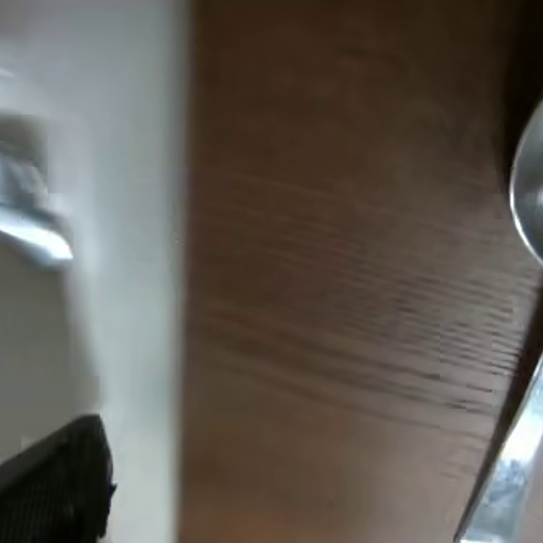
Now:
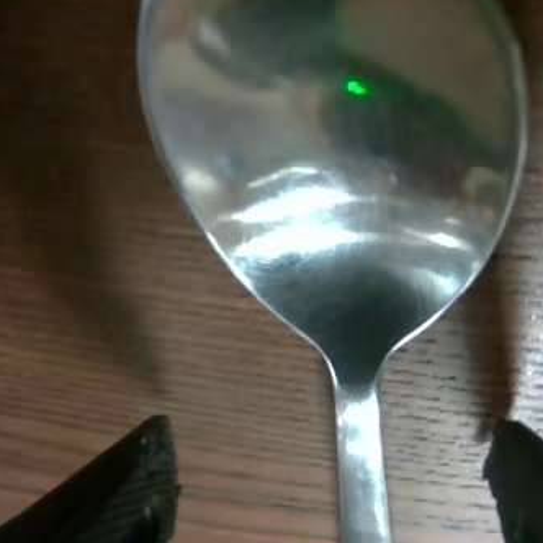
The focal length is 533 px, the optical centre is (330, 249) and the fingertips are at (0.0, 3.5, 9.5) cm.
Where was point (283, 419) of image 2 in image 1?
[487, 333]
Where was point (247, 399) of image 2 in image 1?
[466, 314]
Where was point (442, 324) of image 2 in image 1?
out of view
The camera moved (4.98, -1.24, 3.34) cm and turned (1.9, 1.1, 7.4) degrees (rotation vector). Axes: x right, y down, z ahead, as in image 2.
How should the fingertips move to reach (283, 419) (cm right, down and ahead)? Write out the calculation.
In image 1: (487, 333)
Lens distortion: small
With the camera's turn undone = (487, 333) rotated by (-1.9, -1.1, -7.4) degrees = (487, 330)
Parallax in x = 487 - 283 = 204 px
Pixels from centre = 487 - 330 = 157 px
Depth = (focal length * move right - pixels from centre * move ahead) / parallax = (533 * 4.98 - 157 * 3.34) / 204 = (2654.34 - 524.38) / 204 = 2129.96 / 204 = 10.4 cm
Right of the camera = (x - centre x) * depth / focal length = (283 - 330) * 10.4 / 533 = -0.9 cm
Down from the camera = (y - centre y) * depth / focal length = (419 - 249) * 10.4 / 533 = 3.3 cm
From the fingertips = (right, down, depth) - fingertips = (-0.9, 3.3, 10.4) - (0.0, 3.5, 9.5) = (-0.9, -0.2, 0.9) cm
Between the fingers? maybe
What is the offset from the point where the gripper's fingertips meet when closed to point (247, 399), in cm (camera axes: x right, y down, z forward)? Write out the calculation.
In image 1: (466, 314)
Lens distortion: small
With the camera's turn undone = (466, 314) rotated by (-1.9, -1.1, -7.4) degrees = (464, 314)
Parallax in x = 464 - 247 = 217 px
Pixels from centre = 464 - 330 = 134 px
Depth = (focal length * move right - pixels from centre * move ahead) / parallax = (533 * 4.98 - 134 * 3.34) / 217 = (2654.34 - 447.56) / 217 = 2206.78 / 217 = 10.2 cm
Right of the camera = (x - centre x) * depth / focal length = (247 - 330) * 10.2 / 533 = -1.6 cm
Down from the camera = (y - centre y) * depth / focal length = (399 - 249) * 10.2 / 533 = 2.9 cm
From the fingertips = (right, down, depth) - fingertips = (-1.6, 2.9, 10.2) - (0.0, 3.5, 9.5) = (-1.6, -0.6, 0.7) cm
Between the fingers? maybe
